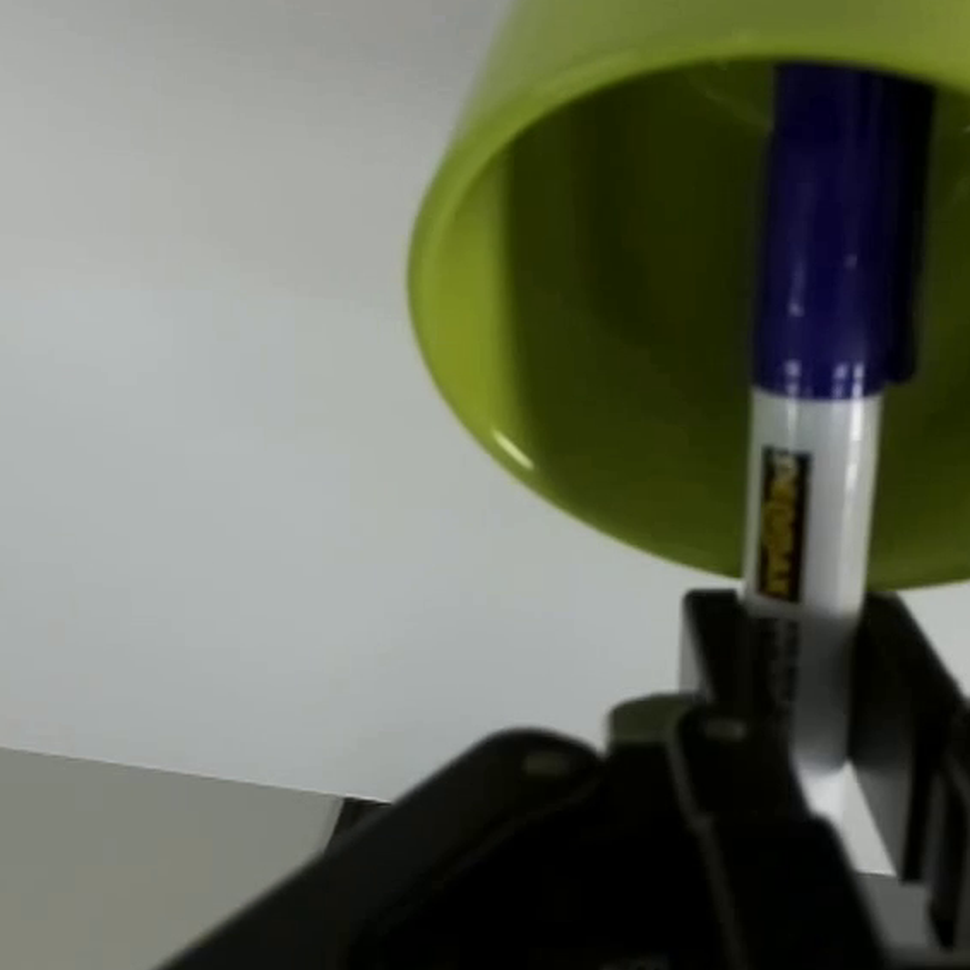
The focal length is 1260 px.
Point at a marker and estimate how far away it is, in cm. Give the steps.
Pixel: (854, 117)
Edge pixels: (751, 413), (879, 424)
Size in the image = sqrt((879 - 751)^2 + (424 - 413)^2) = 128 px
Physical size: about 1.5 cm
Depth = focal length * physical size / size in the image = 1260 * 1.5 / 128 = 14.8 cm
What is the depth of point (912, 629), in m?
0.15
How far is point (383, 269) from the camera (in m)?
0.28
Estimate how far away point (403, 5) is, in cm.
22.3
